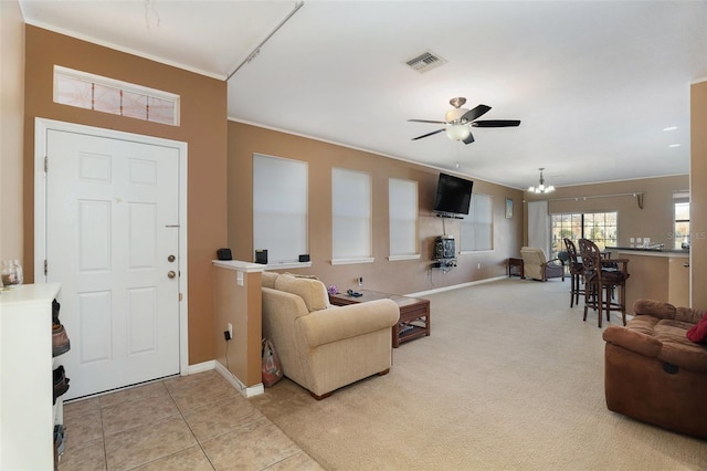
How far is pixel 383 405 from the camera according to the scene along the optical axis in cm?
246

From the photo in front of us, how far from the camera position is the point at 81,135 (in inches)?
100

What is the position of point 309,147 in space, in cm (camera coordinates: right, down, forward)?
(-66, -133, 500)

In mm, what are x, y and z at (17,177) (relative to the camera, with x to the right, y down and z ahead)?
(-2220, -383, 2176)

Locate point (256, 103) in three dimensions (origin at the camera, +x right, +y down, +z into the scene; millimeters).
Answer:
(-1109, -1514, 3781)

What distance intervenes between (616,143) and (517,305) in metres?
3.09

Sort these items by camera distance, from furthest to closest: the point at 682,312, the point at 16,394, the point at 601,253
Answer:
1. the point at 601,253
2. the point at 682,312
3. the point at 16,394

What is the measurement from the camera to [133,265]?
2.76 metres

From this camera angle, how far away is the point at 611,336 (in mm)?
2316

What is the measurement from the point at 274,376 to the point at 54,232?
6.55ft

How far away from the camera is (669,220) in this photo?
786 cm

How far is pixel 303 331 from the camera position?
2455 millimetres

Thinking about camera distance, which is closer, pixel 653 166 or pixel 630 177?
pixel 653 166

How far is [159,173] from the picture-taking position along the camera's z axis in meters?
2.88

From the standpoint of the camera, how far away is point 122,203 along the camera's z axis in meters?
2.71

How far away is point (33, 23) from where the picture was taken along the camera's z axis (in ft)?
7.84

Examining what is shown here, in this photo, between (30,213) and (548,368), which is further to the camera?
(548,368)

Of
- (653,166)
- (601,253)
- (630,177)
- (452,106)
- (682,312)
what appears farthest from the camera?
(630,177)

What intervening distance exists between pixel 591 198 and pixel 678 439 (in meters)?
8.59

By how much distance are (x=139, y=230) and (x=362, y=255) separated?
3.59 meters

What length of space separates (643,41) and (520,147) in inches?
121

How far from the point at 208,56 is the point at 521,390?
12.7ft

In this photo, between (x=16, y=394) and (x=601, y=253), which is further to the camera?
(x=601, y=253)
